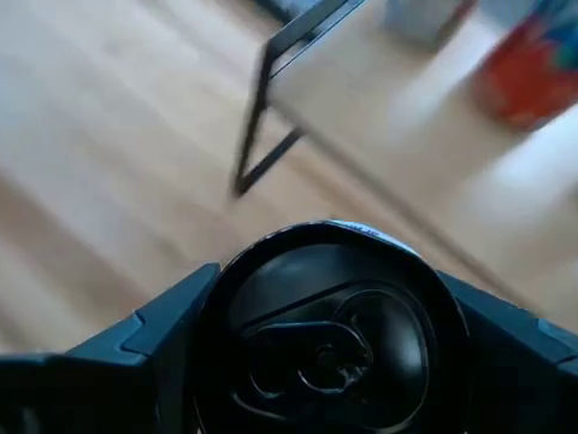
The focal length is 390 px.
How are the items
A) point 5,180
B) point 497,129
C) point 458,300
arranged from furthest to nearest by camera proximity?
point 5,180
point 497,129
point 458,300

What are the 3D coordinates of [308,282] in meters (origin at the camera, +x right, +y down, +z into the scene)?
(0.004, 0.013, 0.078)

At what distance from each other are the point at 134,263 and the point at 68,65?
213 mm

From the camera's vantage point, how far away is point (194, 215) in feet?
1.153

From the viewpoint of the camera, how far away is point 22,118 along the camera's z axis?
34.9 cm

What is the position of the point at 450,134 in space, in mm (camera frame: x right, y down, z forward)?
(108, -55, 258)

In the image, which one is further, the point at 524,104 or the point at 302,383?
the point at 524,104

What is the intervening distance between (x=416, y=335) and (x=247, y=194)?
307 millimetres

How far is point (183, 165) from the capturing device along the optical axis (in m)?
0.367

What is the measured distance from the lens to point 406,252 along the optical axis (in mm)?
78

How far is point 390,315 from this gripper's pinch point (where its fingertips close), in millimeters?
35

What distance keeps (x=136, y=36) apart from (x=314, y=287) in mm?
425

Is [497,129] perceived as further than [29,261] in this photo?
No

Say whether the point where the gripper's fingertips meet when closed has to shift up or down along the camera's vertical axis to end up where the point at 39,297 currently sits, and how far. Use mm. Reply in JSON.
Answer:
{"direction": "down", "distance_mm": 42}

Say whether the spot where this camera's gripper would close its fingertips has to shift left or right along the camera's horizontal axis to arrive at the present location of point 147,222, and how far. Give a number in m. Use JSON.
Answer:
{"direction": "left", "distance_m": 0.134}

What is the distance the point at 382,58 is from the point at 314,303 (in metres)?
0.239

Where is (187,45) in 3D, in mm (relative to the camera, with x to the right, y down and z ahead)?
(-110, -186, 423)

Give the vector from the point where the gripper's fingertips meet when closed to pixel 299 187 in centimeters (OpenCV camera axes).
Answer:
(-0.2, -4.8, 27.9)

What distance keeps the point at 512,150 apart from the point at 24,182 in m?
0.381

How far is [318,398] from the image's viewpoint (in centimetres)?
7.2

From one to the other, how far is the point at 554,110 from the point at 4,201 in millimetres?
411

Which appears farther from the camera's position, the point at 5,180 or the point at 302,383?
the point at 5,180

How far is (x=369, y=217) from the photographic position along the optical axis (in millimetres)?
393

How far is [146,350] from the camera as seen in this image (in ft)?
0.199

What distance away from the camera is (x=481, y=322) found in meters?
0.078

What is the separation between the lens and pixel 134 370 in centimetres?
5.4

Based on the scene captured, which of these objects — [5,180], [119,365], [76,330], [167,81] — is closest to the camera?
[119,365]
